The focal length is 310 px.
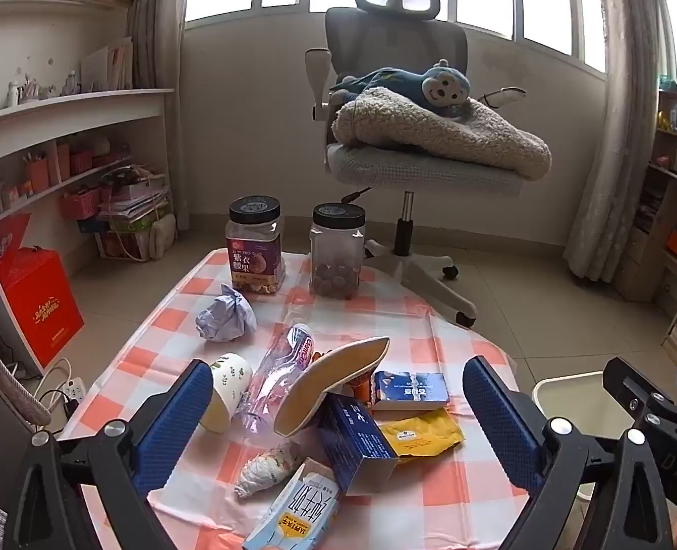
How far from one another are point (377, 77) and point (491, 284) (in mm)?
896

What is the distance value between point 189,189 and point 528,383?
1.610 meters

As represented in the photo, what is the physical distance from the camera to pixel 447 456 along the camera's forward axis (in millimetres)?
300

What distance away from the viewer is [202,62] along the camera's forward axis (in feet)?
3.525

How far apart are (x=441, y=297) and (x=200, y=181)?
1204 mm

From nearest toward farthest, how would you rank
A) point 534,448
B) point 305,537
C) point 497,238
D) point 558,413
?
point 534,448 → point 305,537 → point 558,413 → point 497,238

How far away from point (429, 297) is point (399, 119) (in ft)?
2.129

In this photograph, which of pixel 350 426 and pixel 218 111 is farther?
pixel 218 111

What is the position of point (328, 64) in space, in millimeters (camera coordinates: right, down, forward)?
(-25, -512, 633)

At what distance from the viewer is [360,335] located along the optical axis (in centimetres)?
48.8

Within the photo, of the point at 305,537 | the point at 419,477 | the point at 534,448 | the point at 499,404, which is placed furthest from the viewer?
the point at 419,477

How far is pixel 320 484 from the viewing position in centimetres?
24.4

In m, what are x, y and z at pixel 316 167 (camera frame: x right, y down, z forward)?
(-0.099, -0.476, 1.320)

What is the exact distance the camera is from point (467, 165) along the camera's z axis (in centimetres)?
60.5

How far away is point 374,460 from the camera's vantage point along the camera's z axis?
0.217 m

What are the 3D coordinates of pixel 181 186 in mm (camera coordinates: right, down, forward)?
(-731, -412, 1277)

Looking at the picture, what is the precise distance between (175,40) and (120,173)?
64.1cm

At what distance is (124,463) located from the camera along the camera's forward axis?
5.2 cm

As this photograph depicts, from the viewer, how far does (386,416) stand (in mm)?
355

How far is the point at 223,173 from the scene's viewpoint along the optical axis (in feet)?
4.404

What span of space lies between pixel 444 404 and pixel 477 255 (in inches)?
46.57

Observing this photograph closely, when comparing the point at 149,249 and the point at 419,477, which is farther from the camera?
the point at 149,249

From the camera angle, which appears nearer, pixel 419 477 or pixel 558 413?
pixel 419 477
